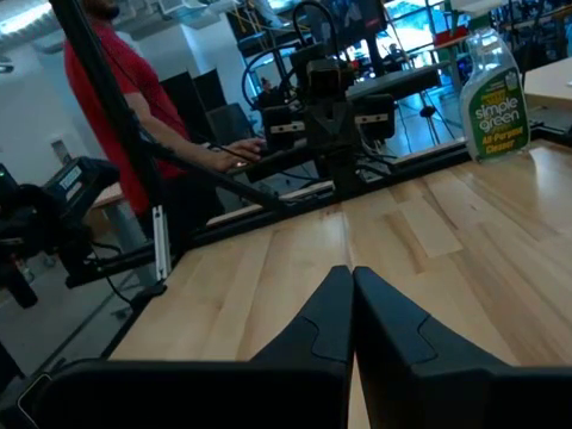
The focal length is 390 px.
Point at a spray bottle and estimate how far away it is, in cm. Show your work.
Position in the image: (492, 100)
Endpoints: (478, 30), (502, 155)
Size in pixels = √((502 − 478)² + (155 − 30)²) = 127 px
Real size ≈ 20.9 cm
Depth = focal length × real size / size in pixels = 390 × 20.9 / 127 = 64.2 cm
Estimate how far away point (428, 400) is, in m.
0.053
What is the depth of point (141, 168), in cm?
74.0
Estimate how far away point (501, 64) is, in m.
0.627
